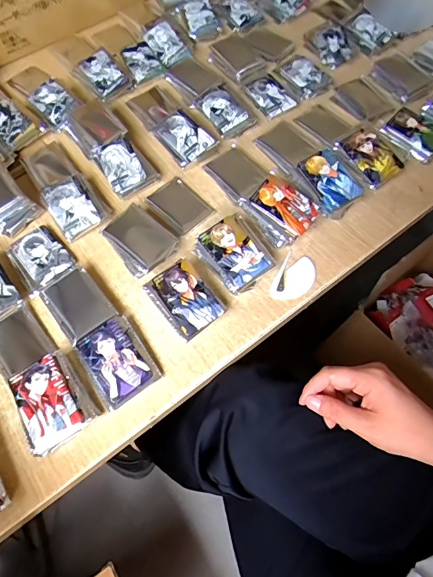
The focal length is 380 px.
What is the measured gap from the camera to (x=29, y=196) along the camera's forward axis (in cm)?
55.0

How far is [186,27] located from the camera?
720mm

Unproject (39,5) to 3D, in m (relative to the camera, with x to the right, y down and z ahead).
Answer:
(-0.317, -0.505, 0.672)

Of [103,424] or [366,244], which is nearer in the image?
[103,424]

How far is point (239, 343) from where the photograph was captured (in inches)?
17.68

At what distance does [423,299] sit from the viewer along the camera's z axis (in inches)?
35.68

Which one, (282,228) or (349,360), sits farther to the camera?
(349,360)

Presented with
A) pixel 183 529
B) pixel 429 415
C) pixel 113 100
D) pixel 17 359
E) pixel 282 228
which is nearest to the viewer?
pixel 429 415

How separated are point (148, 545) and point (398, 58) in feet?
4.169

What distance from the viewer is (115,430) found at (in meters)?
0.403

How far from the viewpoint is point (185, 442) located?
1.614 ft

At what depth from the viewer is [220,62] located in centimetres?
66.6

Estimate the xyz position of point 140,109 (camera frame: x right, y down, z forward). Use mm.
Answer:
(-126, -296, 624)

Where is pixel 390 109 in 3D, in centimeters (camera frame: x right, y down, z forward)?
(31.9, -32.9, 69.0)

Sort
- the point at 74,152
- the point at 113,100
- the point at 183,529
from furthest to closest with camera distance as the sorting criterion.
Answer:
1. the point at 183,529
2. the point at 113,100
3. the point at 74,152

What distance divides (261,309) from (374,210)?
0.778ft

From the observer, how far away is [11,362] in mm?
432

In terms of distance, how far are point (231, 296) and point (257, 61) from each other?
18.54 inches

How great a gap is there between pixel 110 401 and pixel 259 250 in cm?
24.6

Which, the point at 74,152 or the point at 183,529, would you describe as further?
the point at 183,529

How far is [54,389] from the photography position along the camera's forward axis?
39.7cm

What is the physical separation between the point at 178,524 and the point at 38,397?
0.759 m

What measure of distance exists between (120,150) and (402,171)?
0.431 metres
